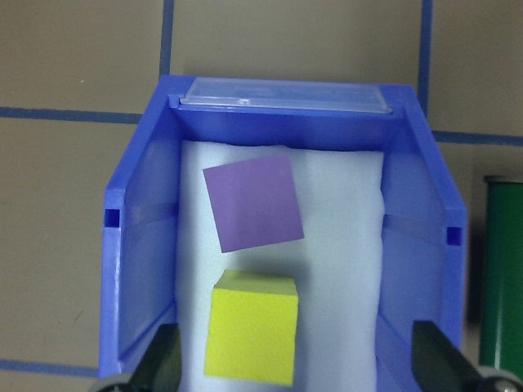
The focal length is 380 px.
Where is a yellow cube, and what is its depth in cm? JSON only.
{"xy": [251, 339], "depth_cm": 25.3}
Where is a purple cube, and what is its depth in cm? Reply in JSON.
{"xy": [254, 204], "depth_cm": 27.3}
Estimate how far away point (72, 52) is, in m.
0.35
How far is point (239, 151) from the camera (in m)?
0.32
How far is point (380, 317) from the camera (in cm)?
30.1
